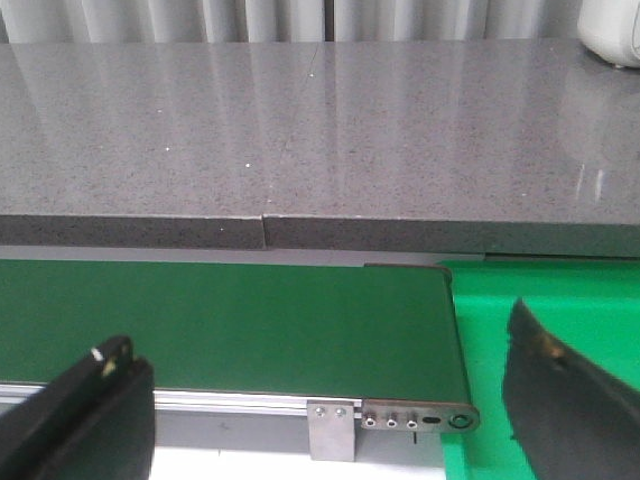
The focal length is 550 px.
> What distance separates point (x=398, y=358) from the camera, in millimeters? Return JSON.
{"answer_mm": 428}
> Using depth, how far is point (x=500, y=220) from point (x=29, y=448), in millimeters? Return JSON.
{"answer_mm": 508}
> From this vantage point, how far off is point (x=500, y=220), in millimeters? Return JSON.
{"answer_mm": 534}
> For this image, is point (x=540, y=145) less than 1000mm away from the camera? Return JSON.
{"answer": true}
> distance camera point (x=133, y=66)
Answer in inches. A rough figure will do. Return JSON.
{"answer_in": 38}
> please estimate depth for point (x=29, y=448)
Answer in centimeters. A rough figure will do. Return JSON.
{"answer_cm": 7}
